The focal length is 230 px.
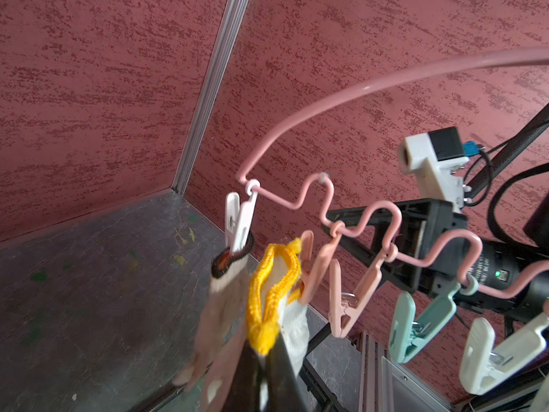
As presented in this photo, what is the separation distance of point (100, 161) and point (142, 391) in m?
0.425

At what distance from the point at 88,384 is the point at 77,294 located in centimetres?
14.4

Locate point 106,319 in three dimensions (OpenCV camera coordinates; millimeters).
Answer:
(-296, 186, 392)

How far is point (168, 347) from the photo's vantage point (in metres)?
0.412

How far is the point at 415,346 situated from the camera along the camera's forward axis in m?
0.212

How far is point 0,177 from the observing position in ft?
1.142

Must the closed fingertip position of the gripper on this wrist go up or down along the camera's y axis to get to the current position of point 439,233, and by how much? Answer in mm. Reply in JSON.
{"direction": "up", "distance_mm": 32}

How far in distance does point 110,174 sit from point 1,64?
10.66 inches

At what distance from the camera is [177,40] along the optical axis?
0.486 meters

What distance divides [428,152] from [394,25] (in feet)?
1.300

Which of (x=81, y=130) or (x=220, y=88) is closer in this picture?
(x=81, y=130)

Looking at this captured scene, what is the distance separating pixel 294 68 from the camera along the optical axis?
0.565 metres

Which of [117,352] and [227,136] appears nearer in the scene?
[117,352]

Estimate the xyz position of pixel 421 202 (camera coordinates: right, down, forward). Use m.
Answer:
(0.108, -0.003, 0.176)

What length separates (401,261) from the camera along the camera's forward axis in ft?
0.584

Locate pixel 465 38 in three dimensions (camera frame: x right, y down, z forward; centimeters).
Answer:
(35.1, -29.1, 44.4)

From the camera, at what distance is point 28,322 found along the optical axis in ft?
1.106

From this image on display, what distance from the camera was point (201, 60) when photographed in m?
0.582

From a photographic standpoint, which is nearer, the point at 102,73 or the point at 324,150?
the point at 102,73

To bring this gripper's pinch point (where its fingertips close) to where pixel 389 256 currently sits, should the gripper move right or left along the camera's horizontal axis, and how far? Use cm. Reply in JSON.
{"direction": "right", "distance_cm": 8.8}

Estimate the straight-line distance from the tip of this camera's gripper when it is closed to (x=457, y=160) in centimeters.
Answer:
22.9

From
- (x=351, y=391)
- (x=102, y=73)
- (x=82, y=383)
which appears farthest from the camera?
(x=351, y=391)

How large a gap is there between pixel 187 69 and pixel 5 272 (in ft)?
1.702

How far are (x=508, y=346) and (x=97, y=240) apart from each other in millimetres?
651

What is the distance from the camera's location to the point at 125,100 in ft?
1.500

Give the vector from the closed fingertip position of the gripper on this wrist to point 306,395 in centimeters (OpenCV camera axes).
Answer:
(6.8, 30.9, 37.9)

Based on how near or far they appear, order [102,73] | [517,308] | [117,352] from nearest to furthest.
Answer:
[517,308], [117,352], [102,73]
